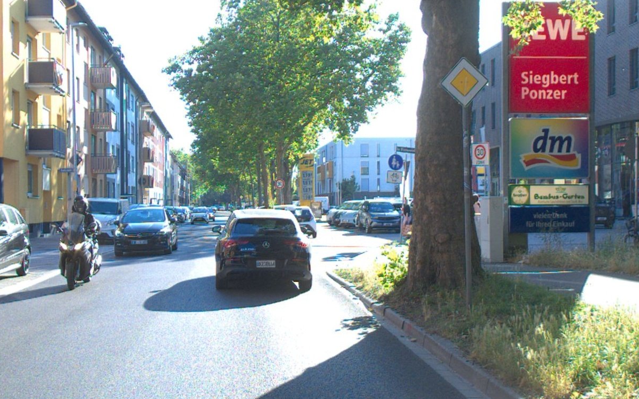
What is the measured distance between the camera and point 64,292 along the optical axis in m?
15.4

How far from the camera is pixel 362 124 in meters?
50.7

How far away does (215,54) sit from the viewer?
53.4 metres

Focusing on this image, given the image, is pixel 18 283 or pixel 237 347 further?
pixel 18 283

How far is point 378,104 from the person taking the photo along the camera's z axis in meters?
51.7

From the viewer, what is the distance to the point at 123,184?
234 feet

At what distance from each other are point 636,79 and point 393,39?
45.1ft

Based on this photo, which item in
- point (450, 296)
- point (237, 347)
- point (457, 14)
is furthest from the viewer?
point (457, 14)

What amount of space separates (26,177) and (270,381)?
32.1m

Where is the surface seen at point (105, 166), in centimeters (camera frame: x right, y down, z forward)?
(-1412, -209, 5584)

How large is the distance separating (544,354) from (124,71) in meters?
66.7

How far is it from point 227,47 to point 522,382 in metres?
44.3

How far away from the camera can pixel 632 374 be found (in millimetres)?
6876

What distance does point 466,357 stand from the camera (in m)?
8.36

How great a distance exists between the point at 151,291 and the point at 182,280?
89.7 inches

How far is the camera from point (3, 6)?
109 ft

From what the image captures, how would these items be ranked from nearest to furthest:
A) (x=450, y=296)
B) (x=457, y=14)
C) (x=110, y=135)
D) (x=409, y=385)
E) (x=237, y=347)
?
1. (x=409, y=385)
2. (x=237, y=347)
3. (x=450, y=296)
4. (x=457, y=14)
5. (x=110, y=135)

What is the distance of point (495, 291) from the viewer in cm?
1133

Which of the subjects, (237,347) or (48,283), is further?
(48,283)

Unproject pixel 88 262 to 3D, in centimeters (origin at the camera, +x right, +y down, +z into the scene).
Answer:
(-462, 119, 1686)

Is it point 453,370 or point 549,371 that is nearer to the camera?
point 549,371

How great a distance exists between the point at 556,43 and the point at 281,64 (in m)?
29.6

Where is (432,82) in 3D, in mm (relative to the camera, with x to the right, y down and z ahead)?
(1612, -1597, 12394)
